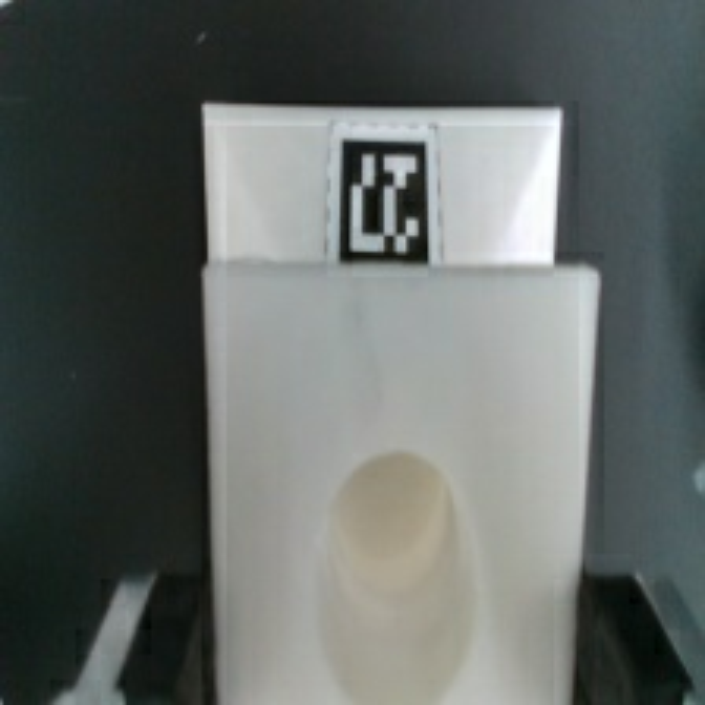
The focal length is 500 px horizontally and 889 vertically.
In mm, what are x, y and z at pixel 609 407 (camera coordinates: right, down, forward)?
(70, 10, 139)

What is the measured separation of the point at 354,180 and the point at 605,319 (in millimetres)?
78

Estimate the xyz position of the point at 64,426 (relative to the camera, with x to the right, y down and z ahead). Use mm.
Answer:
(-82, 13, 140)

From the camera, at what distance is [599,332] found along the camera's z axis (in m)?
0.137

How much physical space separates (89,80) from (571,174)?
126mm

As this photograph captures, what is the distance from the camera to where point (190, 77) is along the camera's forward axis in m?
0.129

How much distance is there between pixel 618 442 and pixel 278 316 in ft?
0.377

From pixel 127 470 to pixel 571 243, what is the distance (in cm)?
12.8

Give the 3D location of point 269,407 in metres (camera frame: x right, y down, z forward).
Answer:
(-0.012, 0.004, 0.065)

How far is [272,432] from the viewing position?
0.065 metres

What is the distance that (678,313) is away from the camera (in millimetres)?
136

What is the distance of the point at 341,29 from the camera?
127 mm

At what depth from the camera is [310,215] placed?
0.102 metres

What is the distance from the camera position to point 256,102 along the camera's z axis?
12.9 cm

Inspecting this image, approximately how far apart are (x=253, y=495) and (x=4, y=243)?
109mm

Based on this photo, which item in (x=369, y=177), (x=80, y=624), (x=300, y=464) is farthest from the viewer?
(x=80, y=624)

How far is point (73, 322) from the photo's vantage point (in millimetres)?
137

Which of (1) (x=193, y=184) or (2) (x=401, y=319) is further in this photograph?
(1) (x=193, y=184)

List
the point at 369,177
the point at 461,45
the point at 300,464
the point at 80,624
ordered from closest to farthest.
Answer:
the point at 300,464, the point at 369,177, the point at 461,45, the point at 80,624

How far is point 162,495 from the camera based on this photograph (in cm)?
14.3

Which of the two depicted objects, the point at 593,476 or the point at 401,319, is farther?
the point at 593,476

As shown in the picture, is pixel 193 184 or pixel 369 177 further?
pixel 193 184

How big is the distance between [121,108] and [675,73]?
0.144m
